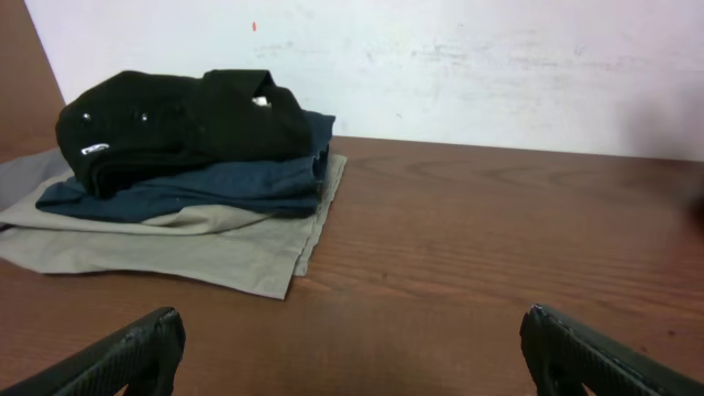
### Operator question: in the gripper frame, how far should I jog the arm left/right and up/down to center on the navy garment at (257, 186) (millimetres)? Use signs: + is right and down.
-94, 70

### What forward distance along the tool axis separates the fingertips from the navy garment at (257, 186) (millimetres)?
245

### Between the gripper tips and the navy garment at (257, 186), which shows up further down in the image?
the gripper tips

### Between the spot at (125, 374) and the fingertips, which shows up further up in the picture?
the fingertips

